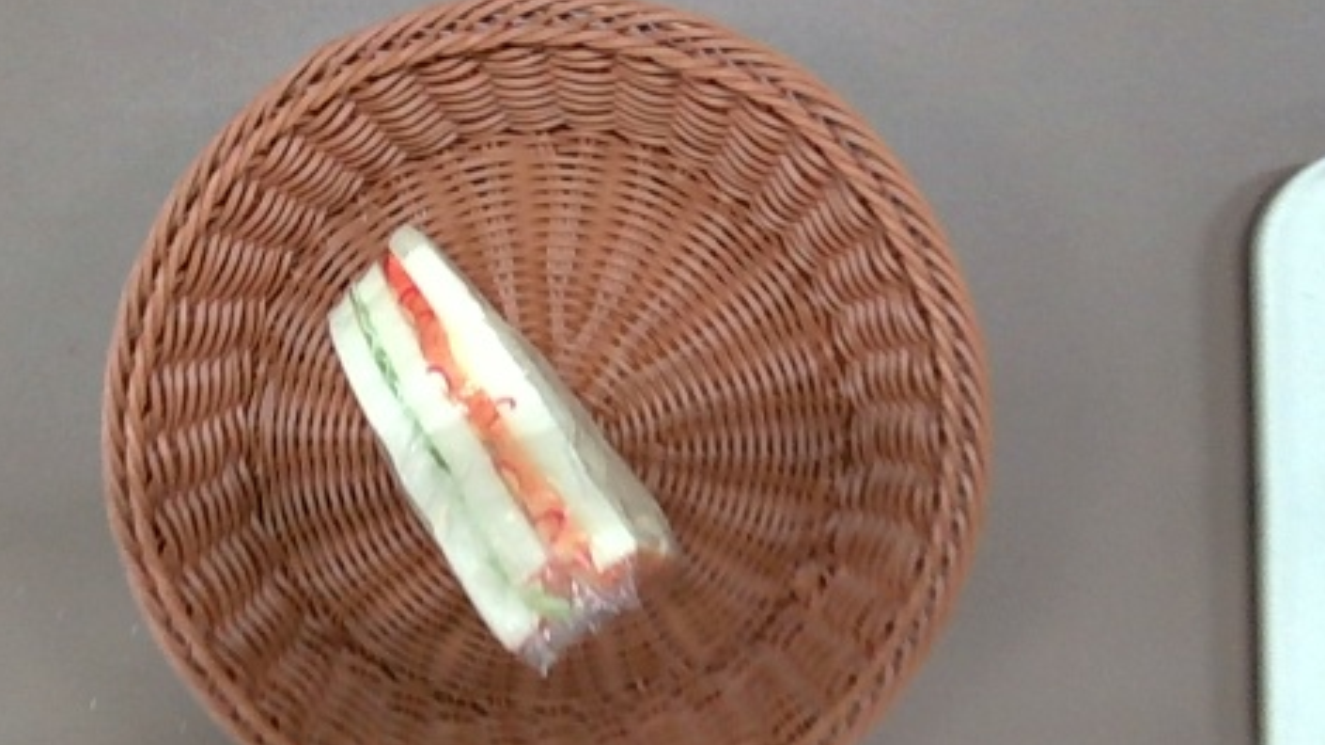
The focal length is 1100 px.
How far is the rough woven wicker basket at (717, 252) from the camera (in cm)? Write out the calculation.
True size ≈ 28.8 cm
Opposite edges: (153, 229), (940, 623)
Apparent size = √((940 - 153)² + (623 - 229)²) = 880 px
Distance = focal length · true size / apparent size = 1100 · 28.8 / 880 = 36.0 cm
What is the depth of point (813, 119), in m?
0.334
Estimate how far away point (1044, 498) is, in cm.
42.4
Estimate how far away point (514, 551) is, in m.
0.294
